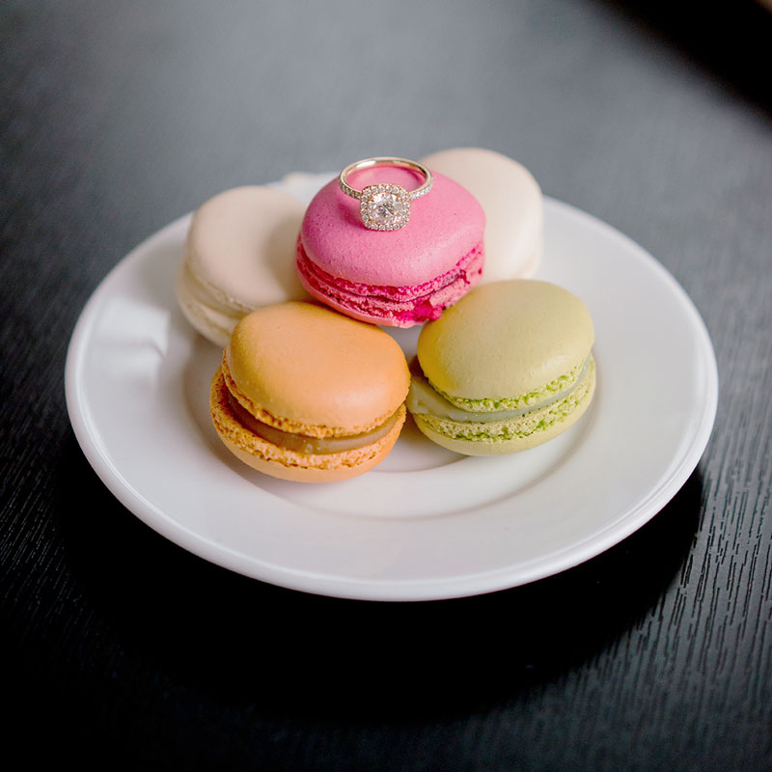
What's the range from the camera to the pink macaron at pixel (396,255)?
A) 62.9 cm
B) 28.8 cm
C) 13.2 cm
D) 137.2 cm
=> B
What's the z-distance of the macaron shell at pixel (290,458) from the camera?
A) 48.9 cm
B) 27.5 cm
=> B
Could you estimate how far the green macaron at pixel (504,368) is from the camera?
A) 16.7 cm
B) 28.1 cm
=> B
Does the white ceramic plate at pixel (418,479) fall at a range of less than 10 cm from the camera?
A) No
B) Yes
=> A
From the viewpoint of this shot, is the orange macaron at pixel (310,394) under 40 cm away?
A) Yes
B) No
=> A
If I'm looking through this camera, how far away is the white macaron at pixel (238,259)?
A) 16.0 cm
B) 31.0 cm
=> B
